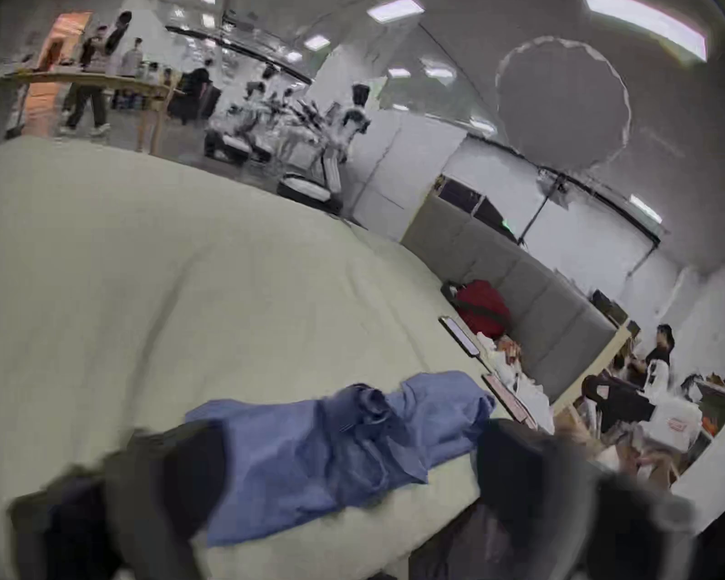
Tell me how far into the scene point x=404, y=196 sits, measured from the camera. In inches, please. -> Roughly 117.5 inches from the viewpoint.
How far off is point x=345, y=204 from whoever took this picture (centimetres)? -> That's 374.6 centimetres.
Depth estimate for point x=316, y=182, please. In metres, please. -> 2.587 metres from the camera.
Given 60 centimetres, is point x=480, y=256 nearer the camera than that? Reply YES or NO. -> NO
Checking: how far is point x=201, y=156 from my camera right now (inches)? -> Depth: 109.7 inches.
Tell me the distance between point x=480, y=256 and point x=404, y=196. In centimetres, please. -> Straight line: 216.6 centimetres.
